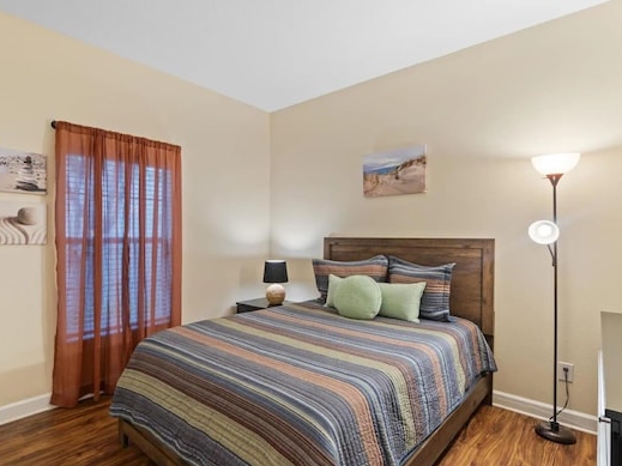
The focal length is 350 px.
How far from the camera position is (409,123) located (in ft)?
10.8

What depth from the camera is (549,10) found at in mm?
2496

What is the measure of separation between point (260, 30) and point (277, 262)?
2.20 metres

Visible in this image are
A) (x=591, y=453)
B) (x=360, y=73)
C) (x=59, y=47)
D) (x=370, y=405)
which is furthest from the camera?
(x=360, y=73)

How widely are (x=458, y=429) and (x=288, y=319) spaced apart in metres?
1.31

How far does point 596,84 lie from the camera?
2.46 metres

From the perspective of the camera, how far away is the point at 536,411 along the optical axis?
2.63m

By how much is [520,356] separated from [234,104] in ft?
11.9

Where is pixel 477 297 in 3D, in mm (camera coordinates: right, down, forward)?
(1320, 517, 2878)

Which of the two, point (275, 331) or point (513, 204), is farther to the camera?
point (513, 204)

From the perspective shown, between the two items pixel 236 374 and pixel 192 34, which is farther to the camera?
pixel 192 34

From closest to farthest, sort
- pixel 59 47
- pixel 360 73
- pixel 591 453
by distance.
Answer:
pixel 591 453, pixel 59 47, pixel 360 73

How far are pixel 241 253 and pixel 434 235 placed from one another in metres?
2.12

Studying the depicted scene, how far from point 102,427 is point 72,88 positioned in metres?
2.52

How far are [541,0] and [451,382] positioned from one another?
251 centimetres

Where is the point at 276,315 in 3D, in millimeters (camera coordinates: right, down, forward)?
(-278, 648, 2743)

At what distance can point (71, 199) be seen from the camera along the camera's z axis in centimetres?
261

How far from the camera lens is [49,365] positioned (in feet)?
8.39

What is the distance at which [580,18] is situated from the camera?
8.22 ft

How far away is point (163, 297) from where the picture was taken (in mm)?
3207

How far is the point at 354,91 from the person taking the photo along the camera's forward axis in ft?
12.0

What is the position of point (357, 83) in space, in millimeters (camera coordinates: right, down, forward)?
(464, -1515, 3613)

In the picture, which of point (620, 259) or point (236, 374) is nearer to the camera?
point (236, 374)
